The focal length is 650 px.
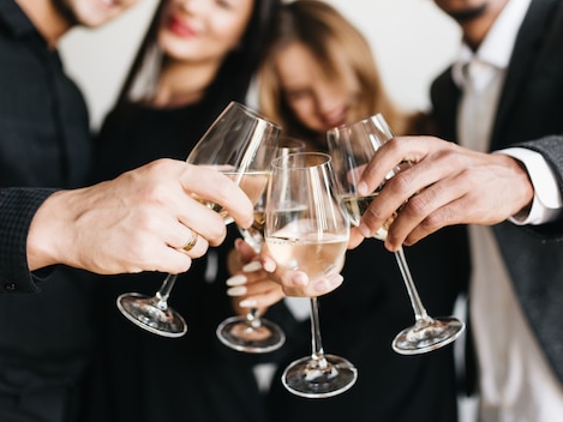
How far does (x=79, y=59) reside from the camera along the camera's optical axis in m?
1.57

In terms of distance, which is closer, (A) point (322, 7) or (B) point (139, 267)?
(B) point (139, 267)

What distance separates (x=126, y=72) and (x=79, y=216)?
33.5 inches

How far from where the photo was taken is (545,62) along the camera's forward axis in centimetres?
112

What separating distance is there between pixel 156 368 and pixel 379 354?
47 cm

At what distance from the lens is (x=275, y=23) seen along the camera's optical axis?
1498 millimetres

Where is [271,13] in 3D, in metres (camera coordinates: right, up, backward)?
(-0.02, 0.46, -1.49)

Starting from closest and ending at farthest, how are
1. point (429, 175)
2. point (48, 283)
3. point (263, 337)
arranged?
point (429, 175)
point (263, 337)
point (48, 283)

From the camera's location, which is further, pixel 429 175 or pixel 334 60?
pixel 334 60

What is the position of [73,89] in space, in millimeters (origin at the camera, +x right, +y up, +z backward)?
(-474, 279, -1499)

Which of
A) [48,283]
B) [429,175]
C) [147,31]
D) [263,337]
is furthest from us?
[147,31]

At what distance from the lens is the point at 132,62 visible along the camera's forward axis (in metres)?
1.56

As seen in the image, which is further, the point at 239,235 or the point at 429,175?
the point at 239,235

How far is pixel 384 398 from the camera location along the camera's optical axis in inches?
51.8

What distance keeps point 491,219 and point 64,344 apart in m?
0.89

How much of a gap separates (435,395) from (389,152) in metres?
0.72

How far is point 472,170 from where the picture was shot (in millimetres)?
773

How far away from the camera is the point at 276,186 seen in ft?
2.58

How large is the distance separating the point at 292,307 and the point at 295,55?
0.58 metres

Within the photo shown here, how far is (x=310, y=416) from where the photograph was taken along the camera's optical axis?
136 centimetres

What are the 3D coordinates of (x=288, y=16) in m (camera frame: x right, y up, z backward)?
(0.02, 0.45, -1.50)

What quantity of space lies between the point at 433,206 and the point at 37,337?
842mm

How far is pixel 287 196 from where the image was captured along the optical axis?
78 cm
